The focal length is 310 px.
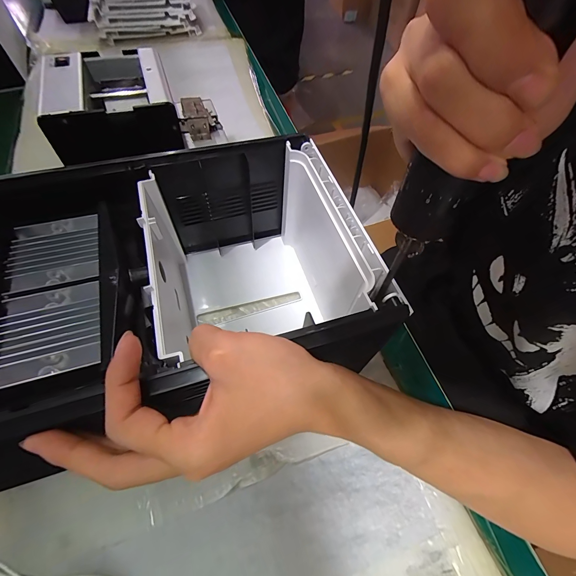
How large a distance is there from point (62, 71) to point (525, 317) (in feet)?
1.693

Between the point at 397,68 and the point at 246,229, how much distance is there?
10.80 inches

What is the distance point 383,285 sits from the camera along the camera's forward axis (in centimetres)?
22.2

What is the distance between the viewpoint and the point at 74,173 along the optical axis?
0.253 meters

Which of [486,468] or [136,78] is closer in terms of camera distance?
[486,468]

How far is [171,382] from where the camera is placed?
6.74 inches

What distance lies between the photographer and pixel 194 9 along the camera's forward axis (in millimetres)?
687

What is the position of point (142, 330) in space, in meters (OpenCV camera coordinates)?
(-0.124, 0.036, 0.262)

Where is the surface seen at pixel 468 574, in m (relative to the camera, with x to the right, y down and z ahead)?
(0.138, 0.218, 0.234)

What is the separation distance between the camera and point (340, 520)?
250mm

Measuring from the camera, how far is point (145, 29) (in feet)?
2.157

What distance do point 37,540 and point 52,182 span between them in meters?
0.278

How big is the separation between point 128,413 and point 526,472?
0.758ft

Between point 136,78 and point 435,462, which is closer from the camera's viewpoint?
point 435,462

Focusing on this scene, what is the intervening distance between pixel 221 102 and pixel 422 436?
0.597m

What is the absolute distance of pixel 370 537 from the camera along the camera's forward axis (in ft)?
0.803

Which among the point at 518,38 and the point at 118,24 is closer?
the point at 518,38

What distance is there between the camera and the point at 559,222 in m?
0.206

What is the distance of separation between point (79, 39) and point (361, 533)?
3.197ft

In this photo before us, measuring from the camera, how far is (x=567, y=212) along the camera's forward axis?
0.199m

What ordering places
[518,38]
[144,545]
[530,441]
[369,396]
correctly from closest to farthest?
[518,38] < [369,396] < [530,441] < [144,545]

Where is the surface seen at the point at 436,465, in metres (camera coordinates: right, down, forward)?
(0.085, 0.102, 0.176)

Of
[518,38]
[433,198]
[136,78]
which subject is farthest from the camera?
[136,78]
